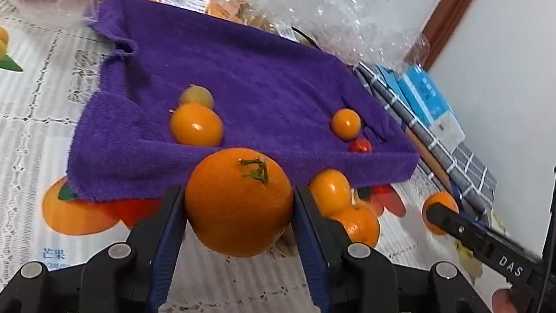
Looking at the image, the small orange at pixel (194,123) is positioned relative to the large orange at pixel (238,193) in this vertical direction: up.
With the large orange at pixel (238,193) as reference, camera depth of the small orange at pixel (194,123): farther.
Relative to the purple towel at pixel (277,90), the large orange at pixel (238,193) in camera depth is closer.
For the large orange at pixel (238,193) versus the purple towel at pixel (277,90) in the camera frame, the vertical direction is down.
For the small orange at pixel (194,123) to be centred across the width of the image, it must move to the right.
